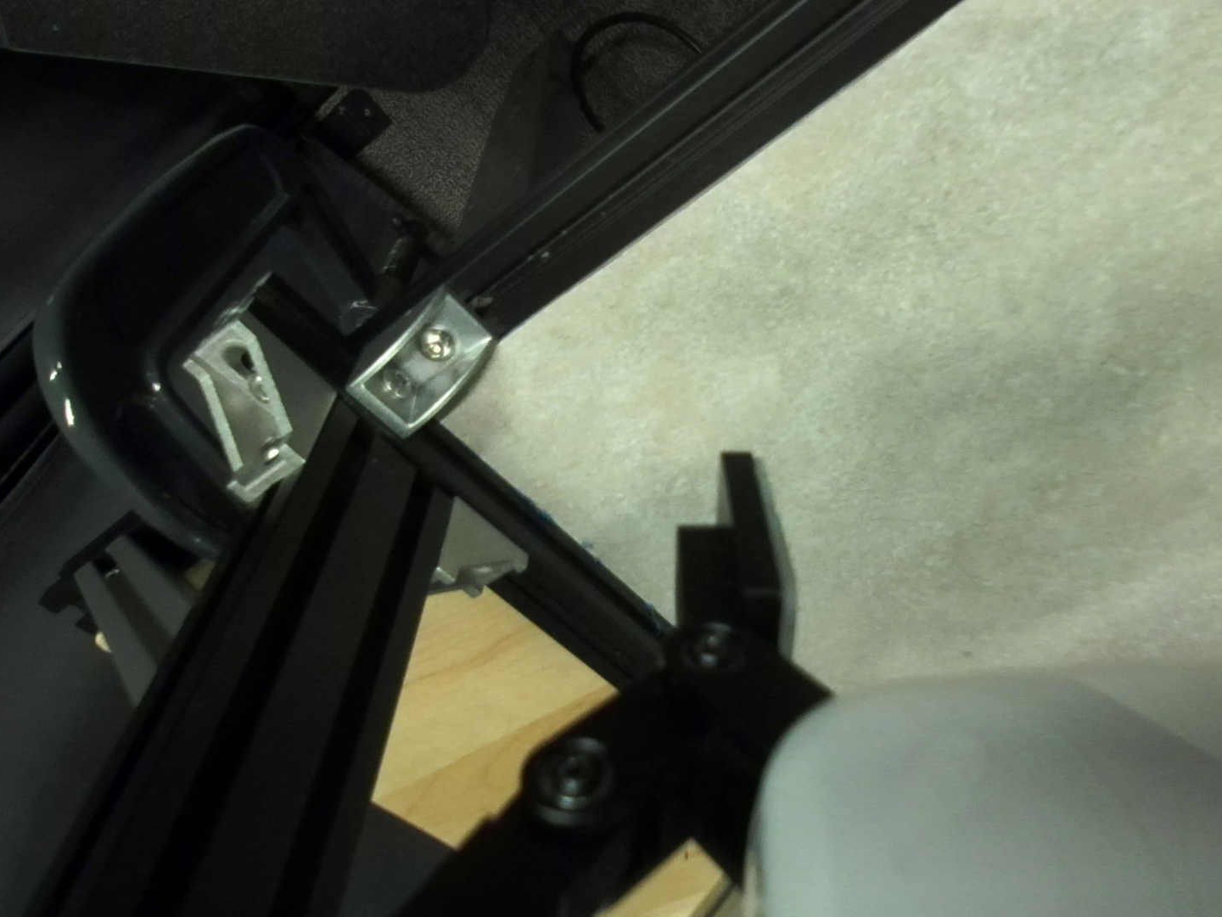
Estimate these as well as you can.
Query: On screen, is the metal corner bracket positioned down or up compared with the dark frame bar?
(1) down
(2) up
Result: 2
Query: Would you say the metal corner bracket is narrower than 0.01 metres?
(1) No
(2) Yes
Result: 1
